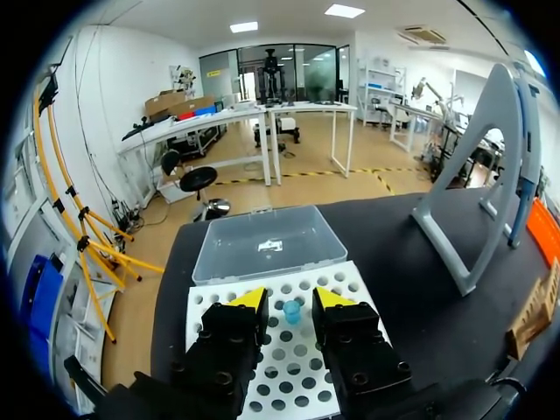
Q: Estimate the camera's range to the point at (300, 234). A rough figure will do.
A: about 0.2 m
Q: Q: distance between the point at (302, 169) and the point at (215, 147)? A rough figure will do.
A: about 1.8 m
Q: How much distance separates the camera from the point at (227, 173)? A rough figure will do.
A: about 2.1 m
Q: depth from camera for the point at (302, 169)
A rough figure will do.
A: about 2.0 m
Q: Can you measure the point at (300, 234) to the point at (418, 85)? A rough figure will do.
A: about 3.0 m
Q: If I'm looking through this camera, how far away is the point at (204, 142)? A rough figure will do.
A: about 2.6 m
